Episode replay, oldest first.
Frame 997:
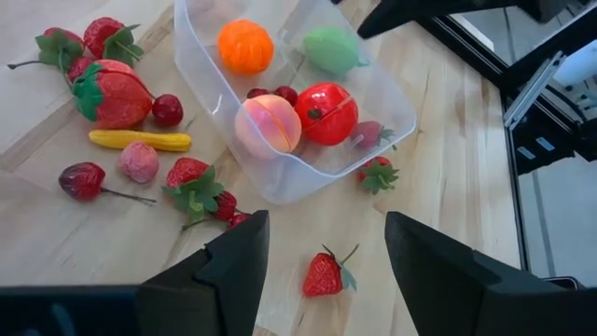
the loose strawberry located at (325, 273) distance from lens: 22 centimeters
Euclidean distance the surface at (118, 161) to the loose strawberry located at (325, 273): 17 centimeters
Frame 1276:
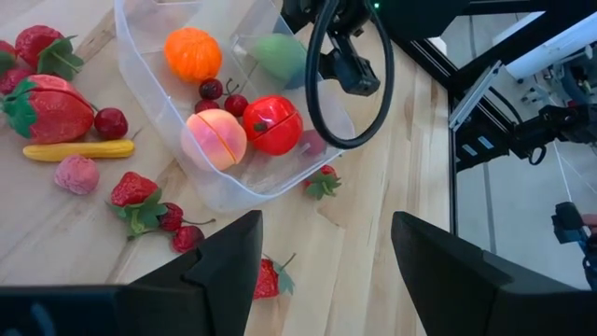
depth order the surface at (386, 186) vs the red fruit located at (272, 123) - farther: the surface at (386, 186)
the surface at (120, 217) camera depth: 23 centimeters
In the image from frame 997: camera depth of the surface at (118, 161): 21 centimeters
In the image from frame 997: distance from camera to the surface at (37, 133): 20 centimeters
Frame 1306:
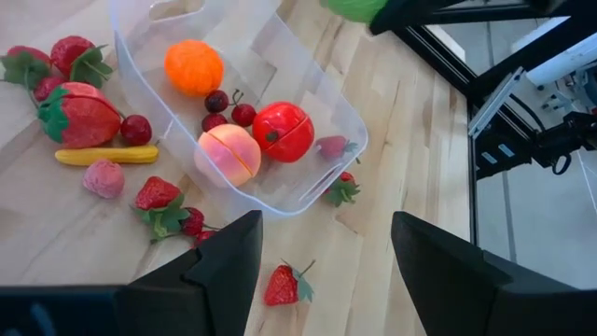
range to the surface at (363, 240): 34 centimeters
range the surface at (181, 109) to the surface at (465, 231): 42 centimeters
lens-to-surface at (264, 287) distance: 26 centimeters
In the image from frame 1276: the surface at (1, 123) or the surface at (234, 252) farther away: the surface at (1, 123)
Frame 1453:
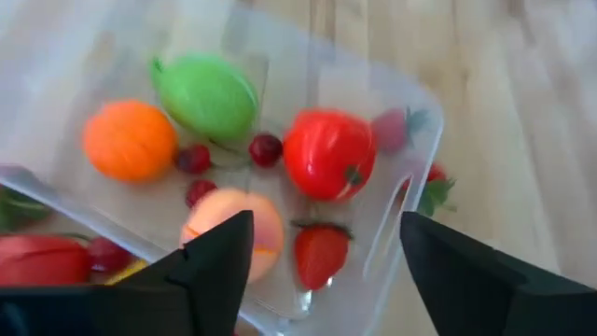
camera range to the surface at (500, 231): 22 centimeters
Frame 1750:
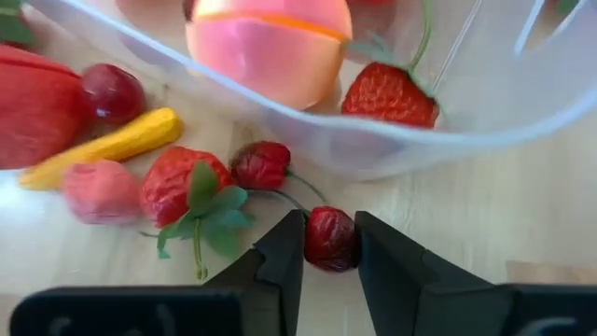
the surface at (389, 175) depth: 12 centimeters
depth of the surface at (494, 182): 12 centimeters
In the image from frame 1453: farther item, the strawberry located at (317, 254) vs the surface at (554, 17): the surface at (554, 17)
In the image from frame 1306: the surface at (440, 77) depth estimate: 61 centimeters
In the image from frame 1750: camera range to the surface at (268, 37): 9 centimeters
